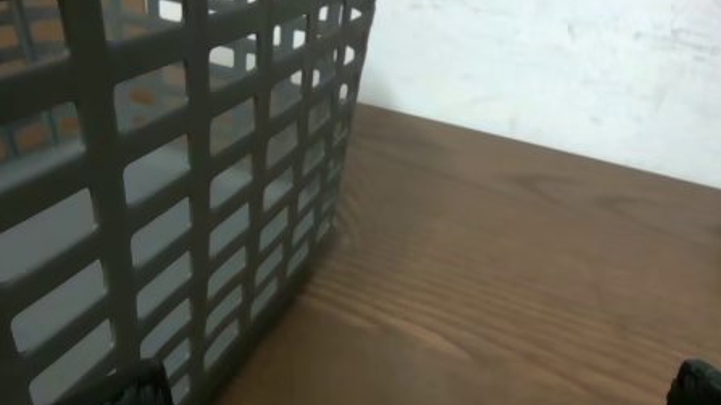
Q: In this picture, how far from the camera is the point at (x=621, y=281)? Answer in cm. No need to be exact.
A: 39 centimeters
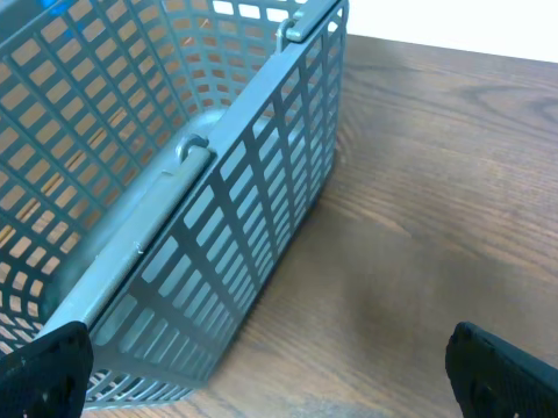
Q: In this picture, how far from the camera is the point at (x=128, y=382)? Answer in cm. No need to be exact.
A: 22 centimeters
